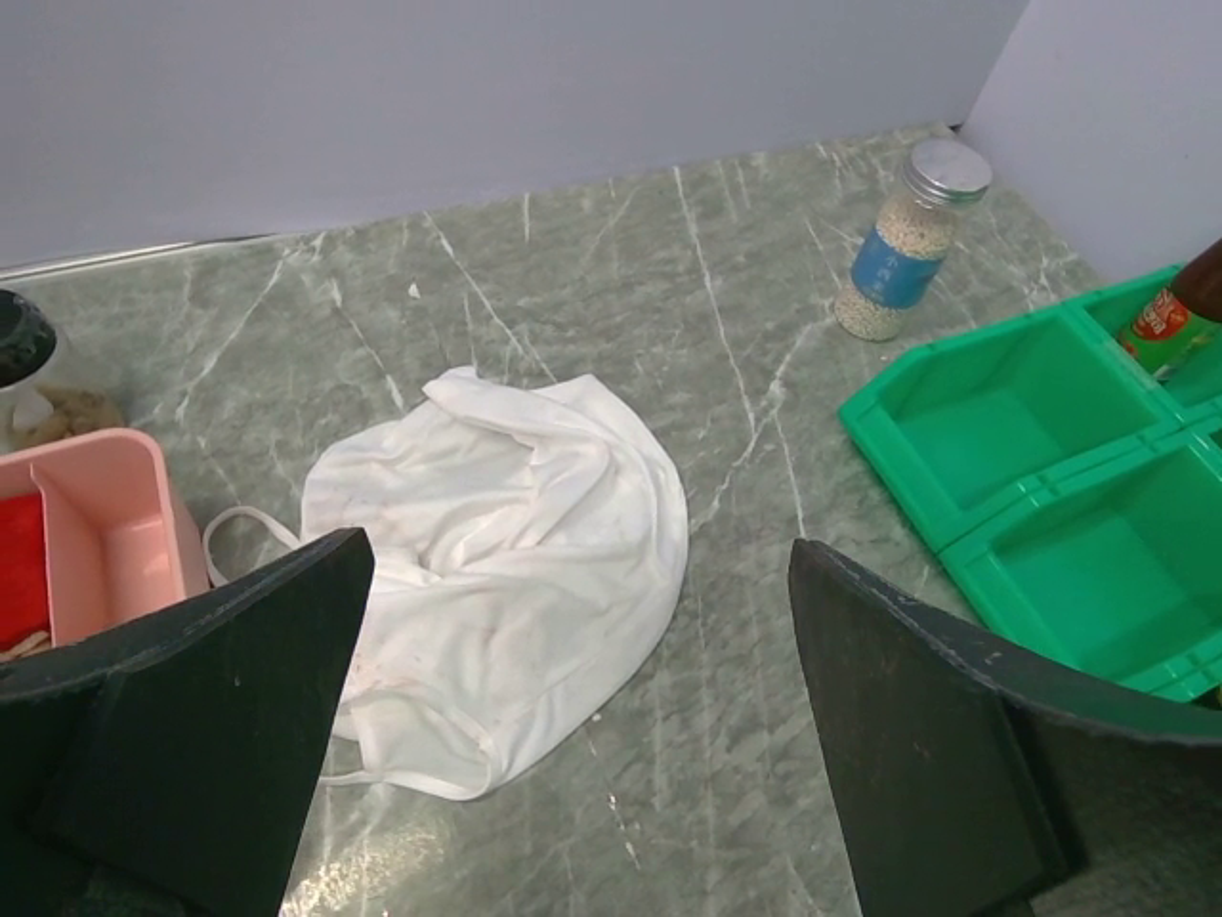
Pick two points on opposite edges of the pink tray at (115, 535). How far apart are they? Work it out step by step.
Actual span ≈ 7.2 cm
Edges: (45, 546), (178, 498)
Span in the image = √((178 - 45)² + (546 - 498)²) = 141 px
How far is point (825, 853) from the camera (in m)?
0.400
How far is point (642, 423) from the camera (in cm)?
54.3
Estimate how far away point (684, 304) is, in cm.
61.2
